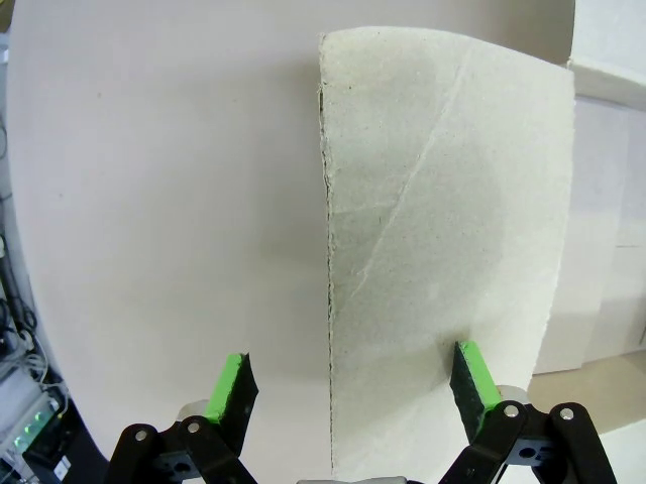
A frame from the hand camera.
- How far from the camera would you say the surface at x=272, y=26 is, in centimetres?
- 22 cm
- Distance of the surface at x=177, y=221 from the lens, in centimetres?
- 27 cm
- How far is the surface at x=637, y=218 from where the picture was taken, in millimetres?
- 242 mm
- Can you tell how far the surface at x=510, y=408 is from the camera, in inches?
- 3 in
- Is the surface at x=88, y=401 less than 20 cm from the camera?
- no
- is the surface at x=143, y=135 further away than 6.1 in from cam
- yes
